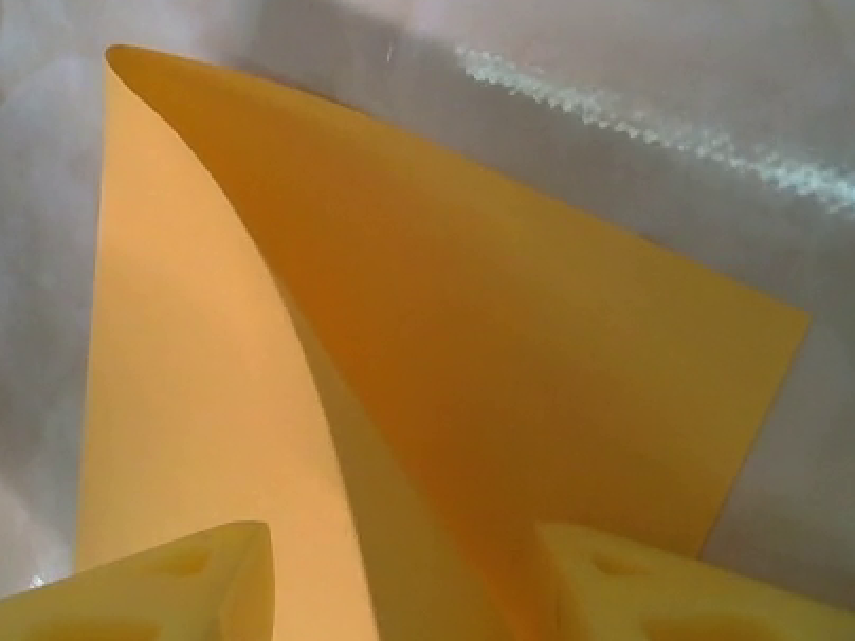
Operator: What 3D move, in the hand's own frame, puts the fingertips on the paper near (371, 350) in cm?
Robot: 0.4 cm to the left, 1.5 cm up, 2.0 cm forward.
